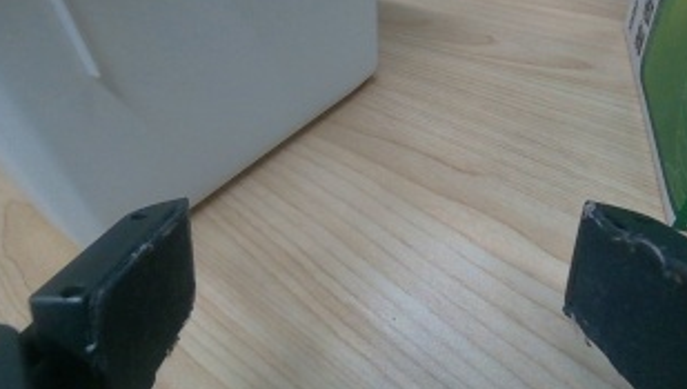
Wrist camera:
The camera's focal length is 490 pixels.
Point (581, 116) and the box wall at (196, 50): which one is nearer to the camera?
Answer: box wall at (196, 50)
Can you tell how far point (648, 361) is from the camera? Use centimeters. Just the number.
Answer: 8
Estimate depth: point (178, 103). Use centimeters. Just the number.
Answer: 16
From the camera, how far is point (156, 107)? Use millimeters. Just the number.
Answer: 151
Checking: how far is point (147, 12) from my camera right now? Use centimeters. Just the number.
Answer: 14
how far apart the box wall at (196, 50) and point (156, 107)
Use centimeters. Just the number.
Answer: 2
